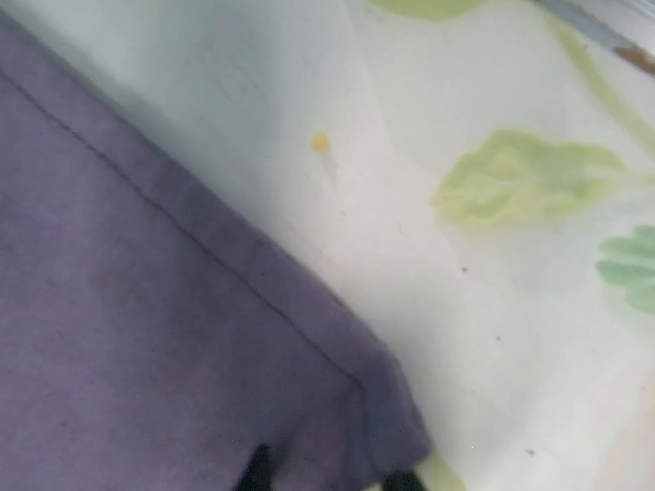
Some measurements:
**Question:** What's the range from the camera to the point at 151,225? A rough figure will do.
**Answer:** 4 inches

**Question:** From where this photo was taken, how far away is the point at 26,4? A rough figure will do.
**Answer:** 4 inches

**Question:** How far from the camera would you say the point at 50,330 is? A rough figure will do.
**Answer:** 4 inches

